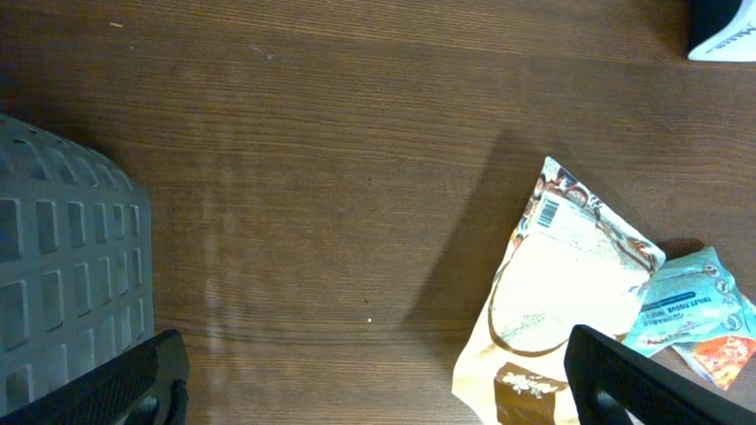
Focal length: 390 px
The remaining forward travel before the fingers are even with the grey crate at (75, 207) is 5in.
The TCP must translate sideways to align with the grey crate, by 7in left.
